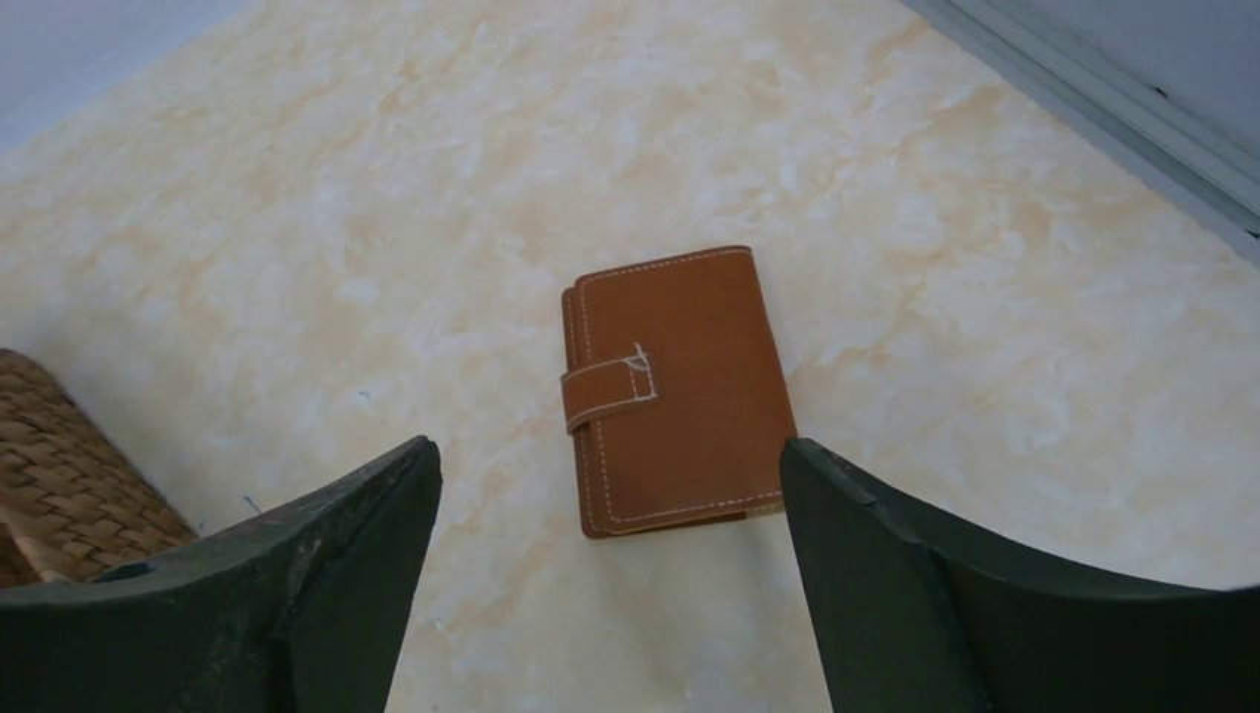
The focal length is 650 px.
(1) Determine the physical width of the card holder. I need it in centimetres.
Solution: 7.9 centimeters
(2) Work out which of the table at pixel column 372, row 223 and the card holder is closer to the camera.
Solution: the card holder
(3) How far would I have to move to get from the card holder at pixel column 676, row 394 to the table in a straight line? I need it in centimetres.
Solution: 19.9 centimeters
